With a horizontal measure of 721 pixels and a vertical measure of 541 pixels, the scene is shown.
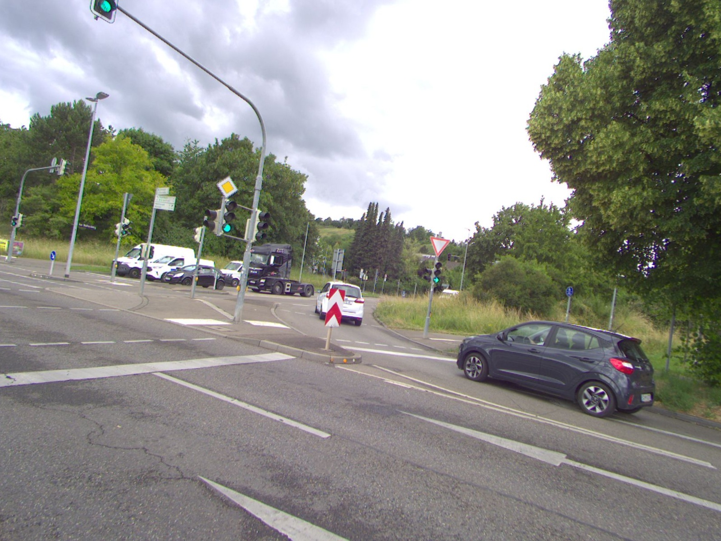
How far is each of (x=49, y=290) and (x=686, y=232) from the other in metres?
17.7

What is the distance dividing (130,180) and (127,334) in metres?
43.9

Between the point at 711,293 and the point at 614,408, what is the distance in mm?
6428

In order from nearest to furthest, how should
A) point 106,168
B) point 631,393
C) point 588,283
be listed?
point 631,393
point 588,283
point 106,168

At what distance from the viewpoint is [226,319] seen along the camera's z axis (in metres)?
12.9

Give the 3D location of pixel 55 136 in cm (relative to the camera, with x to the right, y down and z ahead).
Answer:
(-3232, -1357, 4764)

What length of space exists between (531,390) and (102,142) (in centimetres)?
5518

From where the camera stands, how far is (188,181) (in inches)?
2329

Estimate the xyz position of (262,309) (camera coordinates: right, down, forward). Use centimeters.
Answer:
(-394, 154, 1792)

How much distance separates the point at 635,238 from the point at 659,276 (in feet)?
5.24

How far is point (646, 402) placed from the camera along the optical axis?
23.8ft

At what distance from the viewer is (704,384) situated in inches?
410

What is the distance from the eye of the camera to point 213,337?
9.45 m

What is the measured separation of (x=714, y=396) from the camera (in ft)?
30.8

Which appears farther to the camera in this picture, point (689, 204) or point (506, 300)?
point (506, 300)

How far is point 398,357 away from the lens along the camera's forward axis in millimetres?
10871

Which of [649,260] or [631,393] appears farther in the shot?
[649,260]

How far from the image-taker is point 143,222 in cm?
4800

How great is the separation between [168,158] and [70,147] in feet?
47.9

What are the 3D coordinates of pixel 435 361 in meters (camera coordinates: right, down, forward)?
(1.95, 2.30, 11.54)

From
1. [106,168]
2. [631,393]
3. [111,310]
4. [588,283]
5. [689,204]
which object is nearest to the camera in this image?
[631,393]

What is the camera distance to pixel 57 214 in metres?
45.2

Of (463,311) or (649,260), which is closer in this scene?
(649,260)
